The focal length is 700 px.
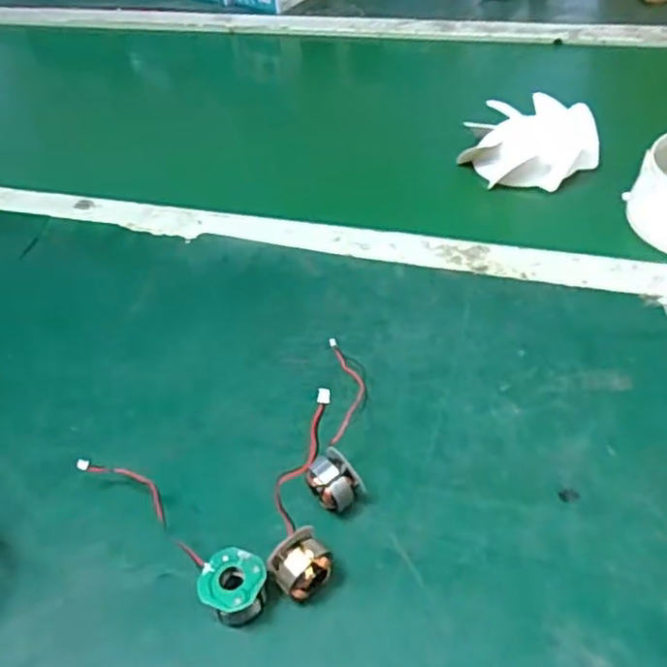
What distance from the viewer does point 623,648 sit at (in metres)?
0.318

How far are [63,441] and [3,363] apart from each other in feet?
0.318

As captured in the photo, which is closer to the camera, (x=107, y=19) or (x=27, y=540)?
(x=27, y=540)

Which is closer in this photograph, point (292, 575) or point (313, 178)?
point (292, 575)

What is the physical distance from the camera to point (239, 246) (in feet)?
1.826

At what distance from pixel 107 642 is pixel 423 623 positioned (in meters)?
0.153

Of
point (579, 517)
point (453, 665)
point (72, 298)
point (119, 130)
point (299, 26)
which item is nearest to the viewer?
point (453, 665)

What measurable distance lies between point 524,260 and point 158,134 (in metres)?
0.735

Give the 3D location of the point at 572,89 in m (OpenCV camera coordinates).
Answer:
(0.324, -0.330, 0.950)

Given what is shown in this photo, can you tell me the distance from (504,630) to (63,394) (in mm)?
300

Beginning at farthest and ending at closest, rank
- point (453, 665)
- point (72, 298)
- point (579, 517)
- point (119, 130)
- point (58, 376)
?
1. point (119, 130)
2. point (72, 298)
3. point (58, 376)
4. point (579, 517)
5. point (453, 665)

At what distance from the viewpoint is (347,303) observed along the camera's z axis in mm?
498

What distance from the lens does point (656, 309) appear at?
472 mm

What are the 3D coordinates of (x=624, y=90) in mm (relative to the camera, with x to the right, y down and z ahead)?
(382, -318, 919)

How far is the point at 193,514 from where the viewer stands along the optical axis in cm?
38.1

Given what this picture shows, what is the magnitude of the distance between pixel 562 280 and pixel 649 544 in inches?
8.20

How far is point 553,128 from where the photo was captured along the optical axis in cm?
59.7

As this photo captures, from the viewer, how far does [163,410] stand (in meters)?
0.439

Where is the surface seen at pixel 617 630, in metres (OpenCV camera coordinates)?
(0.131, 0.137, 0.323)

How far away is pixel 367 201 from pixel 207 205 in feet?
0.825

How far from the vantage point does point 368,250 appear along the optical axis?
0.547 m

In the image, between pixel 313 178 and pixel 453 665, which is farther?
pixel 313 178

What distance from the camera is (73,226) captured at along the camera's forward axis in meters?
0.602
